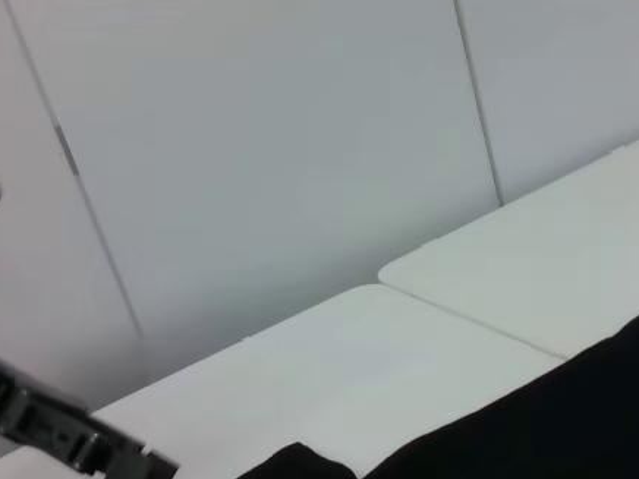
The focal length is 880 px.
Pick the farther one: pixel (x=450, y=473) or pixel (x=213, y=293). pixel (x=213, y=293)
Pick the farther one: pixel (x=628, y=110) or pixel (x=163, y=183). pixel (x=628, y=110)
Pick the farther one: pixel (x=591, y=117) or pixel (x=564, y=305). pixel (x=591, y=117)
